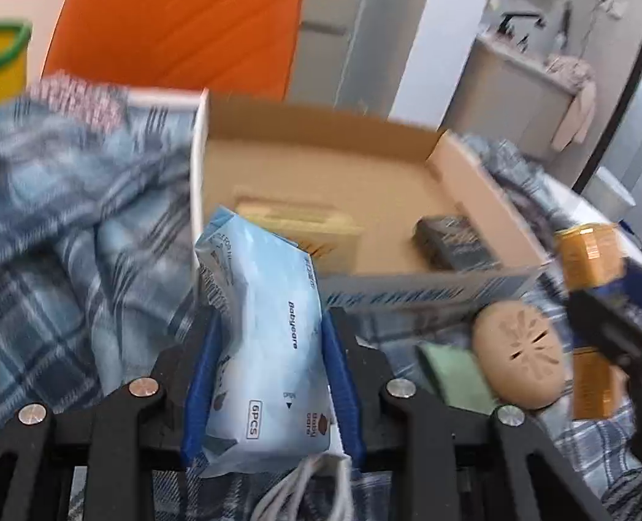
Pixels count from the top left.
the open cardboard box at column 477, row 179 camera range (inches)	12
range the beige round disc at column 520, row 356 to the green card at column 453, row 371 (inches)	3
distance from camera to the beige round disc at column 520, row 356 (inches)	8
